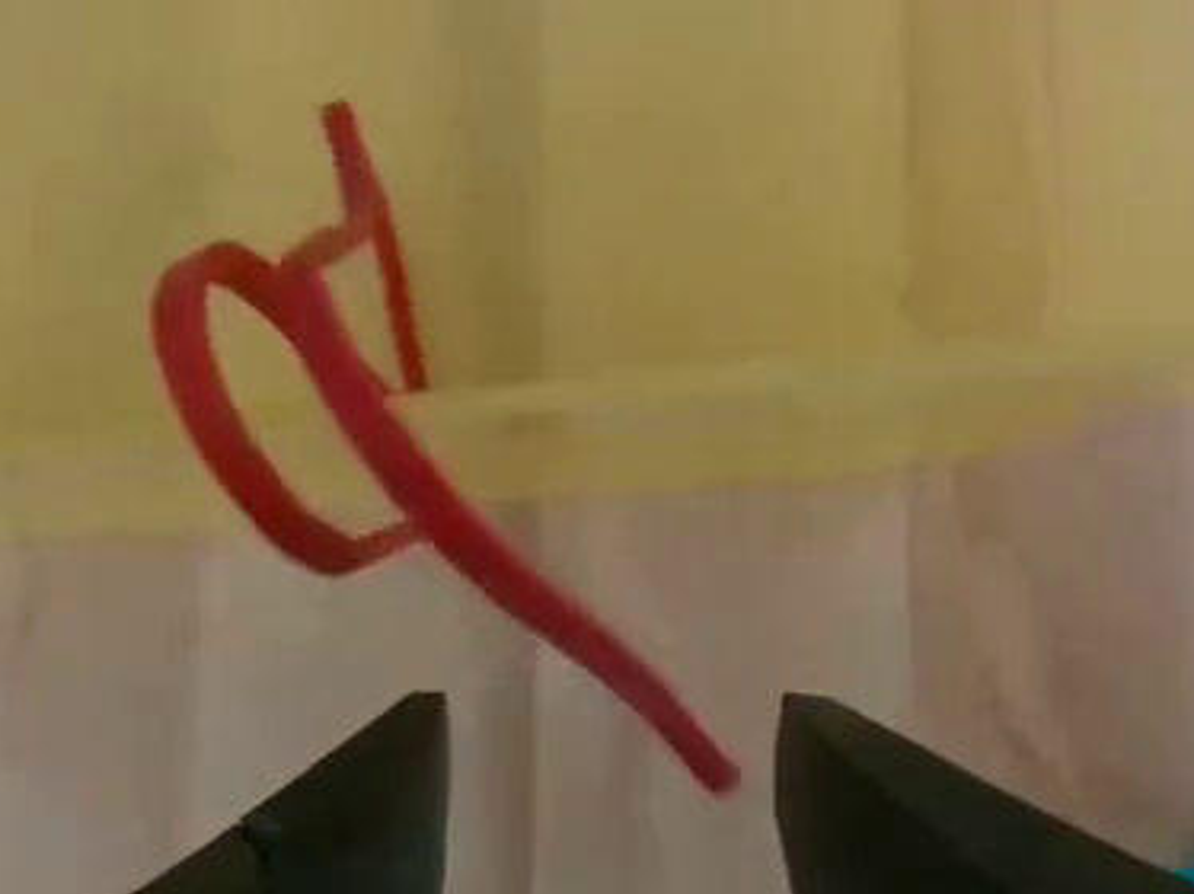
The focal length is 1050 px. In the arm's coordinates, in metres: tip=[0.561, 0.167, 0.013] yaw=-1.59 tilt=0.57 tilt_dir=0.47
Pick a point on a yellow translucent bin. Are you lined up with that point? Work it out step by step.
Yellow translucent bin: pixel (809, 234)
Going straight down, the gripper lands at: (659, 747)
Gap right in the image ≈ 0.020 m
Gap up in the image ≈ 0.062 m
Image right, in the arm's axes = (cos(yaw), sin(yaw)) = (cos(-1.59), sin(-1.59)) = (-0.019, -1.000)
Image up, in the arm's axes = (-sin(yaw), cos(yaw)) = (1.000, -0.019)
Move = gap right × image right + gap up × image up = 0.020 × (-0.019, -1.000) + 0.062 × (1.000, -0.019) = (0.062, -0.021) m
Goal = tip + move = (0.561, 0.167) + (0.062, -0.021) = (0.623, 0.146) m
Length of the move = √(0.062² + (-0.021)²) = 0.065 m
Lined up (within 0.02 m)? 0.065 ≥ 0.02, so no
